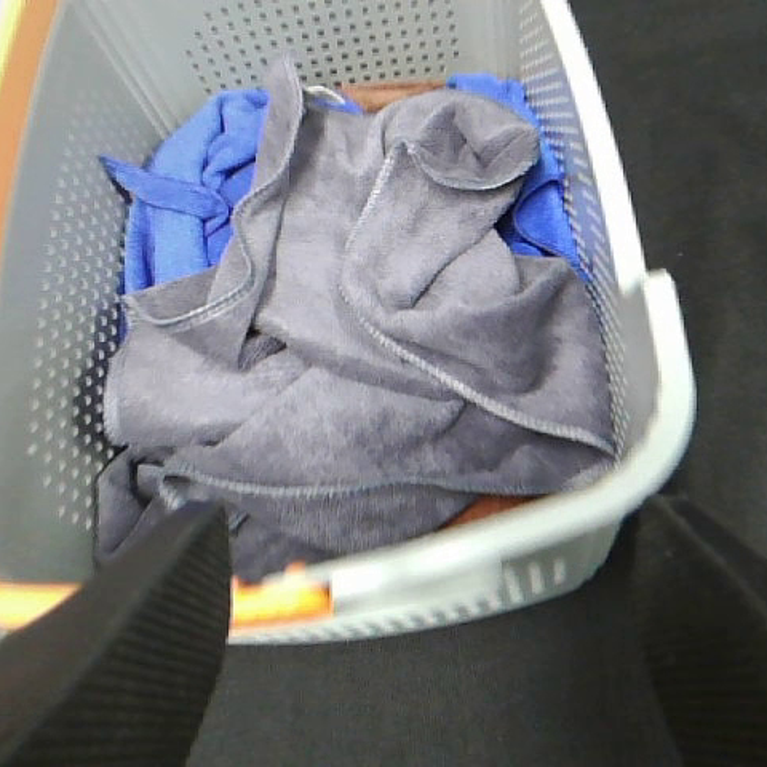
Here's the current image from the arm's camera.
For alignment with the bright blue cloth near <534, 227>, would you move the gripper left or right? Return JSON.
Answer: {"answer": "right"}
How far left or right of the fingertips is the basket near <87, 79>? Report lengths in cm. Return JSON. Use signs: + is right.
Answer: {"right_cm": -18.1}
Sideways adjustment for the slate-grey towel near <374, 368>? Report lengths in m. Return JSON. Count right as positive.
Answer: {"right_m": -0.022}
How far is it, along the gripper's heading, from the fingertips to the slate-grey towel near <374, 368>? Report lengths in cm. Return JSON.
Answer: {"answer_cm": 23.8}
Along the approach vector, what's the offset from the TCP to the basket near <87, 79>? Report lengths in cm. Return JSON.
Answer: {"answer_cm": 35.8}
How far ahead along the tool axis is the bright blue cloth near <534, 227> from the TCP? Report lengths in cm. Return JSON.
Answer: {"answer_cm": 32.0}
